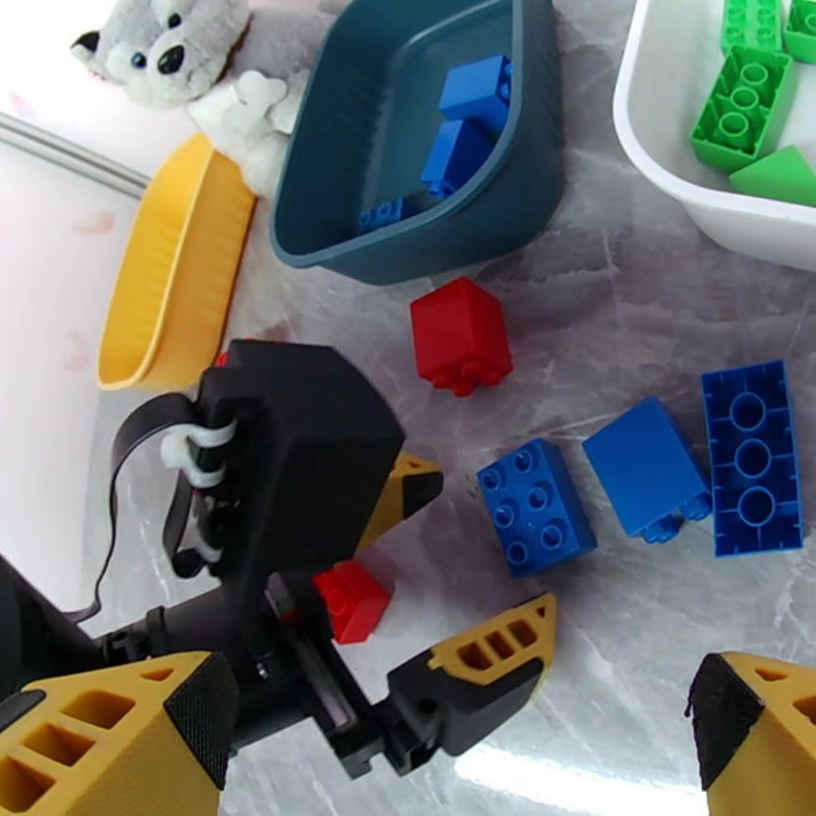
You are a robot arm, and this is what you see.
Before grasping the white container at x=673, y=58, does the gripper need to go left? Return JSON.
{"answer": false}
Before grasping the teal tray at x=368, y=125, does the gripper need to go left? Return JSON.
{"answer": true}
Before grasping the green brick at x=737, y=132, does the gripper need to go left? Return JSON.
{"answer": false}
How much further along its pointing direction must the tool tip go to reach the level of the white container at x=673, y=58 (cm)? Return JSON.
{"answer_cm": 18}
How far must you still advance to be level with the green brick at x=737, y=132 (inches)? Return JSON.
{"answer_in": 7}
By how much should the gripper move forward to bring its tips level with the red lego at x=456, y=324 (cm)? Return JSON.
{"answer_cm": 18}
